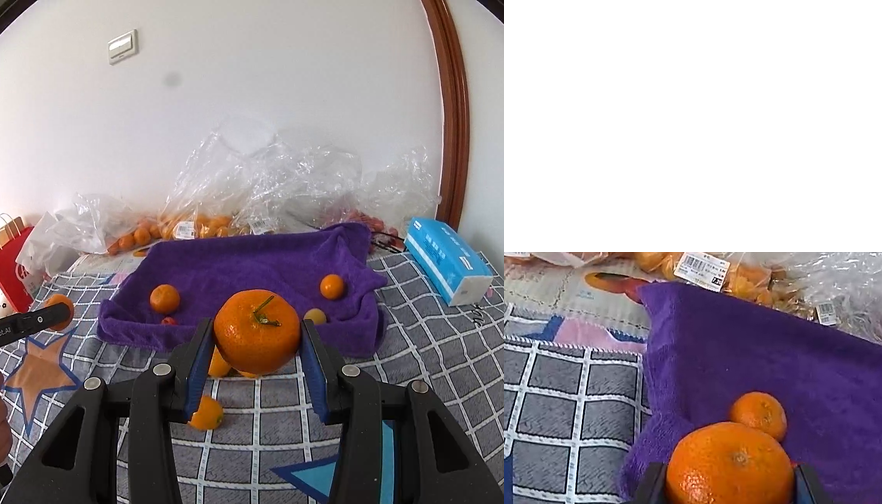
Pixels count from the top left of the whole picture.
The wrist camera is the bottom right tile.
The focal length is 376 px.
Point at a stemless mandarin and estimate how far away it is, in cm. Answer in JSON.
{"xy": [729, 482], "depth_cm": 9.8}
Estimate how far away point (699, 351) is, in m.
0.310
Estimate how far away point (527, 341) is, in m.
0.256
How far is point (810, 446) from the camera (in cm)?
29.4
